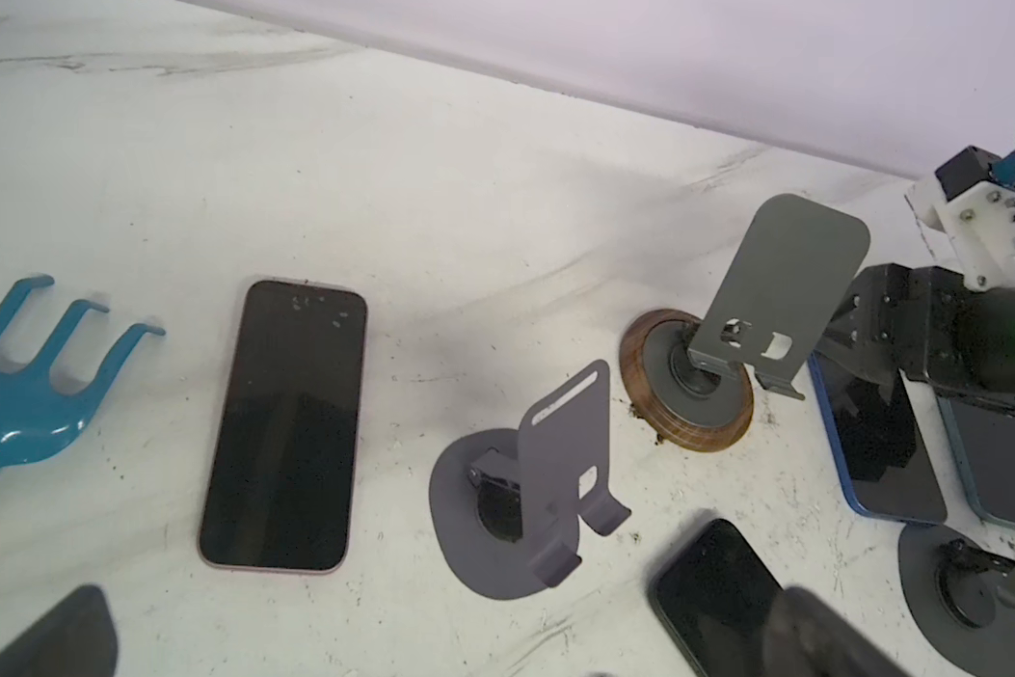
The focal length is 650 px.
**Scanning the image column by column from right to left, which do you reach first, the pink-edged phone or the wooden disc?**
The wooden disc

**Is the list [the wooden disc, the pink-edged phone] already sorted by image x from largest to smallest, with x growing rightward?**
Yes

